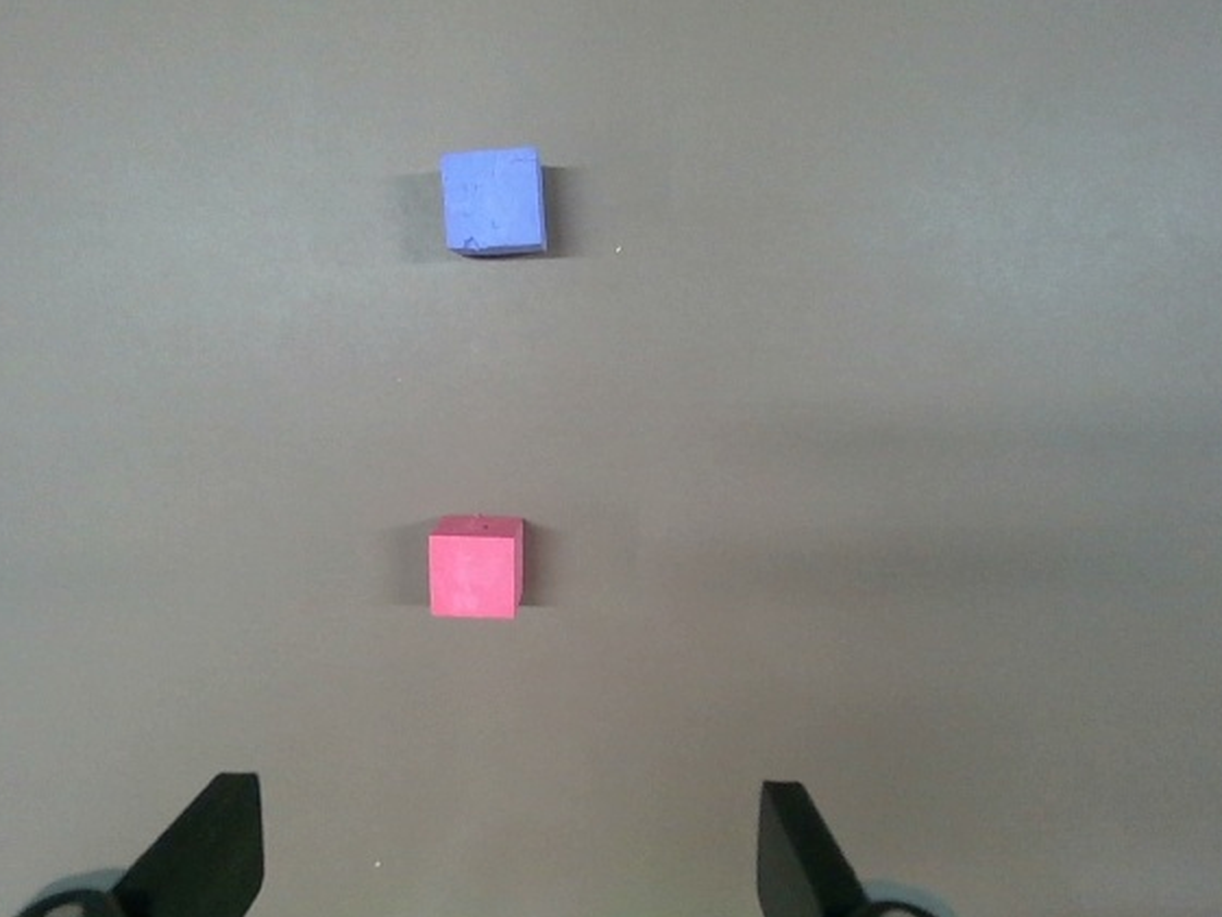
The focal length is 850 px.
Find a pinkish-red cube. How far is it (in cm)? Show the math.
Position in the image: (473, 549)
Edges: (475, 517), (475, 617)
Size in the image = 617 - 517 = 100 px
Actual size ~ 7.2 cm
Distance from the camera = focal length * actual size / size in the image = 850 * 7.2 / 100 = 61.2 cm
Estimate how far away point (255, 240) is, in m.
0.60
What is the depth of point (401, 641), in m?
0.66
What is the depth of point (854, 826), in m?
0.68
